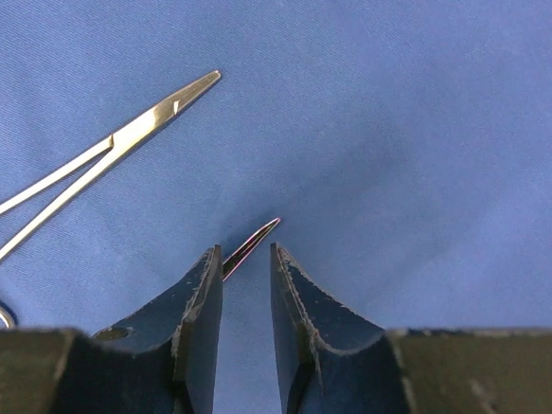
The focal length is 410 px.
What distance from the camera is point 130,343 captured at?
2.57 inches

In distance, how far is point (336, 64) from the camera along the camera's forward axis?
0.151 m

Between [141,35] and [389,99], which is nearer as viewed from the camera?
[141,35]

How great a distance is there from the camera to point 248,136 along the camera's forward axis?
149 mm

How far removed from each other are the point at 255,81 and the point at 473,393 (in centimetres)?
13.0

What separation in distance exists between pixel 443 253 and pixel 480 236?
18mm

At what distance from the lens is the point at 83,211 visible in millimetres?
140

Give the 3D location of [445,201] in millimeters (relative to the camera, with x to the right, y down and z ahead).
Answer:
(70, -2, 174)

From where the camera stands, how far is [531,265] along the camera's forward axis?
192mm

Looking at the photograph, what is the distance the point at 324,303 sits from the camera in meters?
0.092

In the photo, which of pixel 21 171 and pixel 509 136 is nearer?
pixel 21 171

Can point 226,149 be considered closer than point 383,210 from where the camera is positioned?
Yes

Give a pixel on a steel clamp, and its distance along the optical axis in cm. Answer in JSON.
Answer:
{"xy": [40, 184], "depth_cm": 13.3}

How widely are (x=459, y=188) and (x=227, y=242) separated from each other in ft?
0.324

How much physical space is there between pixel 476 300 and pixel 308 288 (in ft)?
0.400

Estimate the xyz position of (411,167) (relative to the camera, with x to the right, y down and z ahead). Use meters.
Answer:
(0.054, -0.016, 0.167)

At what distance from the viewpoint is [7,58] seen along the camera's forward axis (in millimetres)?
125

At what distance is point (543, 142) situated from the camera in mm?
180
